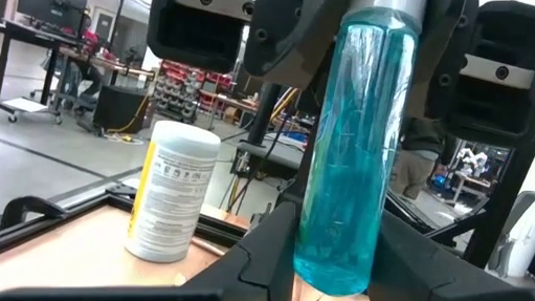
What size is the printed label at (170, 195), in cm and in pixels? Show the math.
Physical span ≈ 15.5 cm
Endpoints: (156, 252), (182, 154)
Span in the image = √((182 − 156)² + (252 − 154)²) = 101 px
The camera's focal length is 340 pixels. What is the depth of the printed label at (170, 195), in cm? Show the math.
Distance = focal length × physical span ÷ span in the image = 340 × 15.5 ÷ 101 = 52.2 cm
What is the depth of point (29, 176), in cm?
233.4
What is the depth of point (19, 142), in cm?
280.9
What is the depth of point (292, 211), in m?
0.099
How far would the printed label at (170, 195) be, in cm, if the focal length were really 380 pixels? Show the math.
Distance = focal length × physical span ÷ span in the image = 380 × 15.5 ÷ 101 = 58.3 cm
